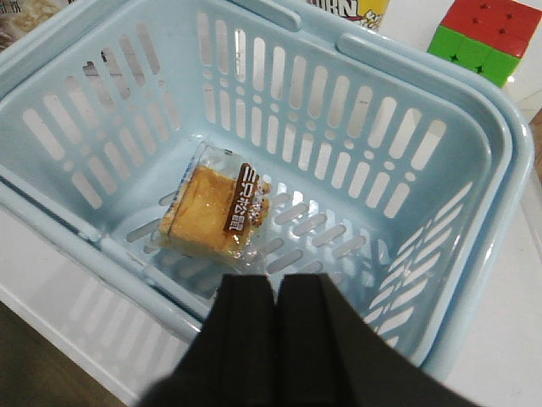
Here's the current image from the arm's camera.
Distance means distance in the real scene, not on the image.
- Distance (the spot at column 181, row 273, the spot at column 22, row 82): 19.9 centimetres
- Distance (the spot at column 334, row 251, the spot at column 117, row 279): 24.0 centimetres
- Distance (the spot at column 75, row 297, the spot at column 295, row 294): 34.1 centimetres
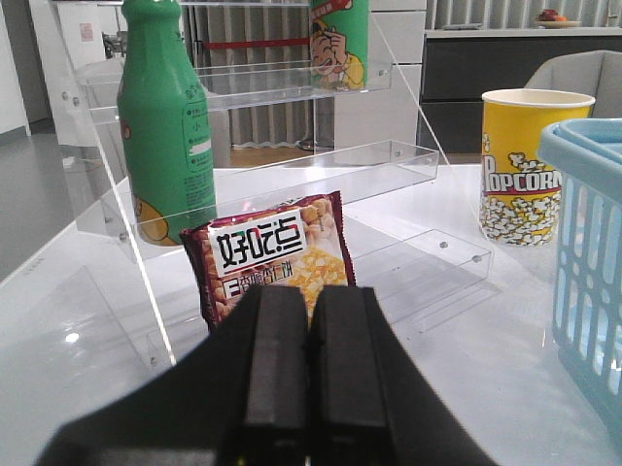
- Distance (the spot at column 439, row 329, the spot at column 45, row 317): 37.8 centimetres
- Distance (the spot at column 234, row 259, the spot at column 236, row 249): 0.8 centimetres
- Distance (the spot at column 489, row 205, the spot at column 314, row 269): 30.5 centimetres
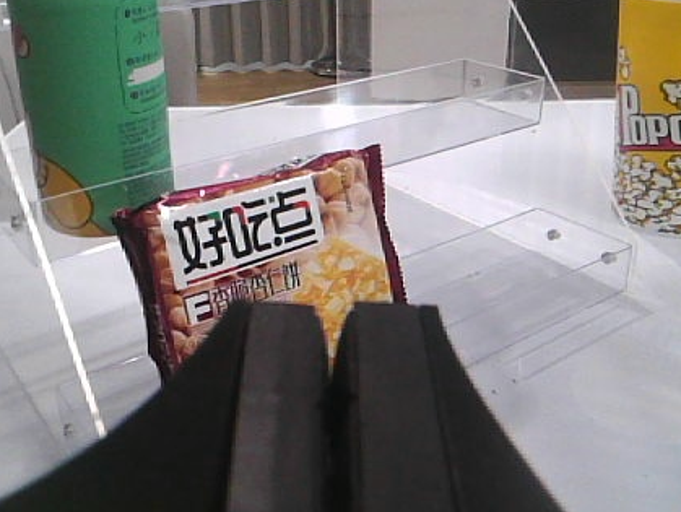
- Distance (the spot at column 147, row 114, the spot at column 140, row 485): 31.3 centimetres
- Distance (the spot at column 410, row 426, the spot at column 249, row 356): 2.4 centimetres
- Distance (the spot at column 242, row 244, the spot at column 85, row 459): 28.8 centimetres
